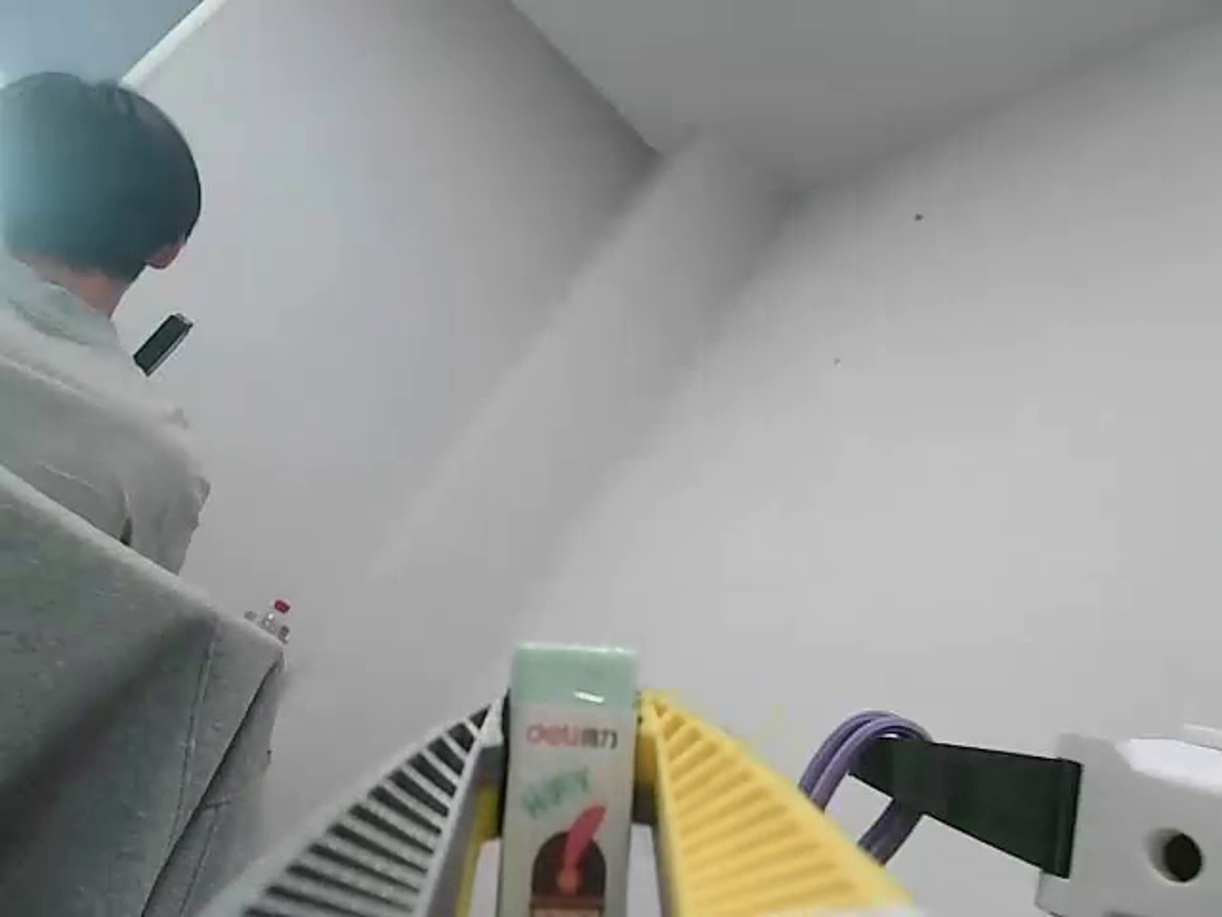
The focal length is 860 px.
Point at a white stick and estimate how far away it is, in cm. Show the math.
Position in the image: (569, 767)
Edges: (504, 778), (632, 785)
Span in the image = sqrt((632 - 504)^2 + (785 - 778)^2) = 128 px
Actual span: about 2.0 cm
Distance = focal length * actual span / span in the image = 860 * 2.0 / 128 = 13.4 cm
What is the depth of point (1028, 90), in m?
1.646
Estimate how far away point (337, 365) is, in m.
1.925
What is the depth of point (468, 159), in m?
2.102
